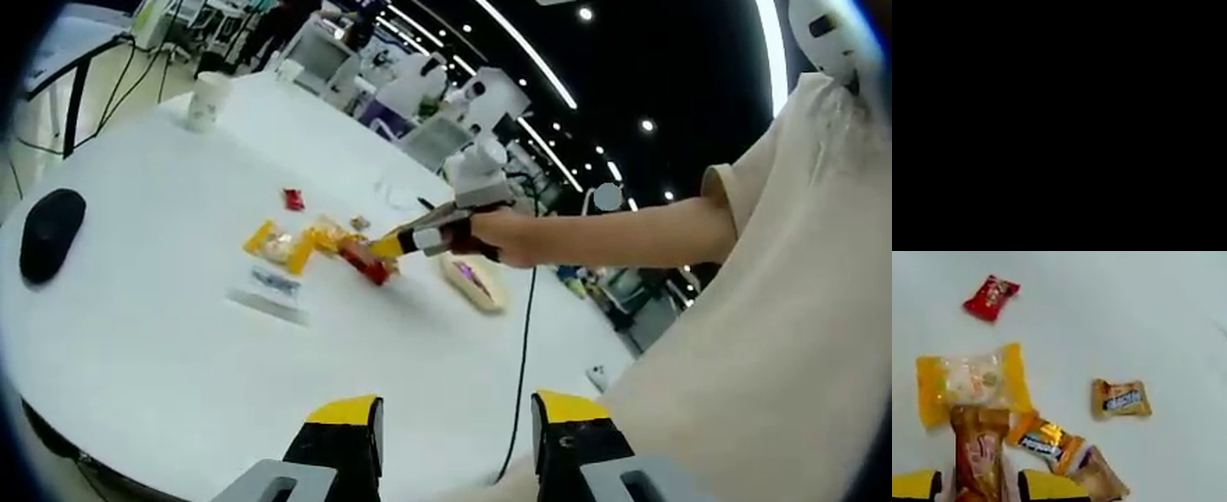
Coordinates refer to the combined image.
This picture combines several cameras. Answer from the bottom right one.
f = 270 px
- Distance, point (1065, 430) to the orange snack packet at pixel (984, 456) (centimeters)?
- ~6.4 centimeters
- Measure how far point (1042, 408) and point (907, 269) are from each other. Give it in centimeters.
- ~18.7 centimeters
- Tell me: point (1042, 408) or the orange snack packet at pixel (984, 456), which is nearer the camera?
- the orange snack packet at pixel (984, 456)
